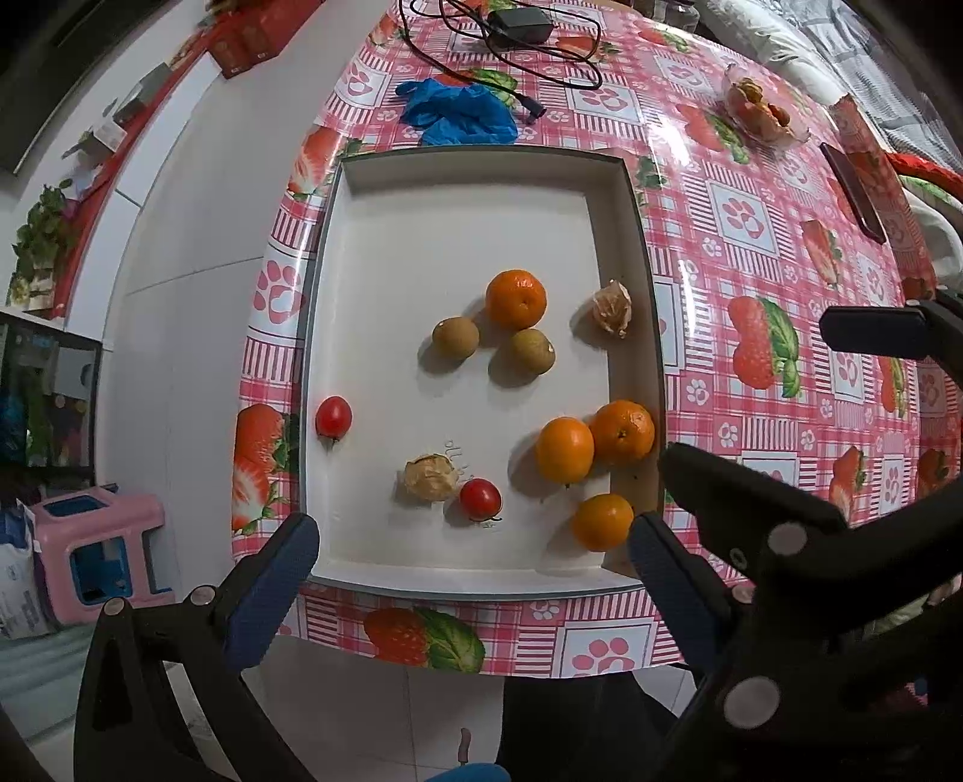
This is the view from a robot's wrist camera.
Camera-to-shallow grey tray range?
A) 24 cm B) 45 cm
A)
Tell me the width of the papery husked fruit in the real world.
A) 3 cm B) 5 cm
A)
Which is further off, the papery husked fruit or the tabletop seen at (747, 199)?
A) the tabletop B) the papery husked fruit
A)
